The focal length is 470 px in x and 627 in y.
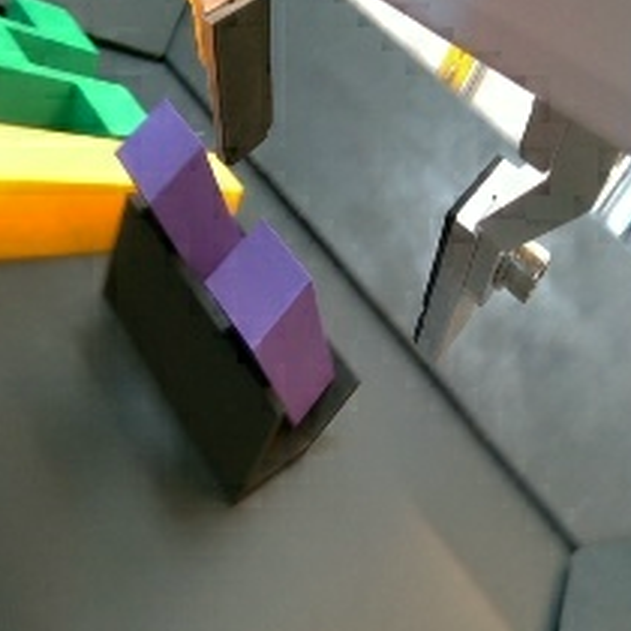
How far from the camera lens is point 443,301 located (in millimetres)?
116

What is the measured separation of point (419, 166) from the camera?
18.45 inches

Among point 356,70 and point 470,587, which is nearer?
point 470,587

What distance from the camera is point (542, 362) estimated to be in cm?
39.9

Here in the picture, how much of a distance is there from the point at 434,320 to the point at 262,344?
74mm

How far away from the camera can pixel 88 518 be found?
177mm

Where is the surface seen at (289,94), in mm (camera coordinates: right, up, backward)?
(-28, 179, -508)

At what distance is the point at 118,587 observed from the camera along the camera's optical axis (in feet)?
0.549

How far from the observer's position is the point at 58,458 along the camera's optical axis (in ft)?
0.606

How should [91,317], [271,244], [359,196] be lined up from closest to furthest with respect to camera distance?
[271,244]
[91,317]
[359,196]

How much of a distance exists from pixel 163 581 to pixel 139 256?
11.8 centimetres

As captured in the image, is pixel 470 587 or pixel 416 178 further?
pixel 416 178

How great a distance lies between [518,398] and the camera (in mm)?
391

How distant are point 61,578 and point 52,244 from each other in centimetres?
14.4

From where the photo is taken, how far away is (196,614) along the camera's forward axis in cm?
17.7

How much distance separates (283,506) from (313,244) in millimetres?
250

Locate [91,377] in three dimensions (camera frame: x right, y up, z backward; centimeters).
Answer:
(-10.6, -2.2, -21.8)

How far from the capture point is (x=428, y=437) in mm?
347

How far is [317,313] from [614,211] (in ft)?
1.392

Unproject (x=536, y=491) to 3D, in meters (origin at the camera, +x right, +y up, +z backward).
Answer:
(0.171, -0.102, -0.368)

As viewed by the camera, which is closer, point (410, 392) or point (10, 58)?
point (10, 58)

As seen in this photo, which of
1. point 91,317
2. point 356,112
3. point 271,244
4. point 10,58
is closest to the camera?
point 271,244

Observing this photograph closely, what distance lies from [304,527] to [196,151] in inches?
5.62
